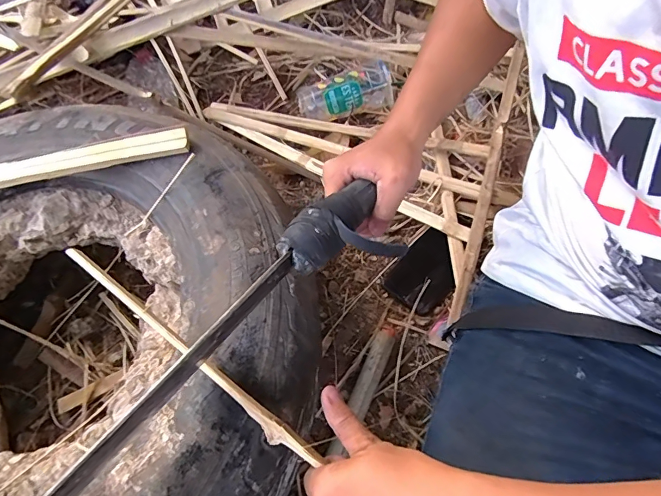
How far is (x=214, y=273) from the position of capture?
14.72 inches

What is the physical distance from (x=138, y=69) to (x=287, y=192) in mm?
444

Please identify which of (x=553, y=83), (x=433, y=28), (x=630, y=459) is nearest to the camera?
(x=553, y=83)

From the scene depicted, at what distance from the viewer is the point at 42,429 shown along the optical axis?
498 millimetres

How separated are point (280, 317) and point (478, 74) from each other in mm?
296

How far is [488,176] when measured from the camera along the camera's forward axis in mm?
597

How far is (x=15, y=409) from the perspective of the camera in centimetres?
51.8

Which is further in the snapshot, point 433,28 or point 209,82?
point 209,82

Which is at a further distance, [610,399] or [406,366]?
[406,366]

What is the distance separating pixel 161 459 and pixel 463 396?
0.836 feet

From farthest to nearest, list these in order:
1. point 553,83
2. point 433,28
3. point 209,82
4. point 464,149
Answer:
point 209,82 → point 464,149 → point 433,28 → point 553,83

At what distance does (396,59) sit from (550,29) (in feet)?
1.528

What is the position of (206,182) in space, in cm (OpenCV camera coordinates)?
(-12.4, -6.5, 42.1)

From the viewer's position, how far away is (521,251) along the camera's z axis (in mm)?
443

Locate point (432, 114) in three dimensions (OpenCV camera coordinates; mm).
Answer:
(91, -120, 379)

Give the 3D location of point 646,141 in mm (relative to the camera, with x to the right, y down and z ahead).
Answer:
(179, -60, 240)

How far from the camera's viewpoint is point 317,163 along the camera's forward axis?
2.132 ft

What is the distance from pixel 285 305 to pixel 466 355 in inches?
7.40

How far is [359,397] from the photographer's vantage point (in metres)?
0.481

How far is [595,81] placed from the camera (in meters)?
0.240

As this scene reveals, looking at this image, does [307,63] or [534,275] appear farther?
[307,63]

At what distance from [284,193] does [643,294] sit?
49.1 centimetres

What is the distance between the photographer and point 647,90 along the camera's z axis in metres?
0.223
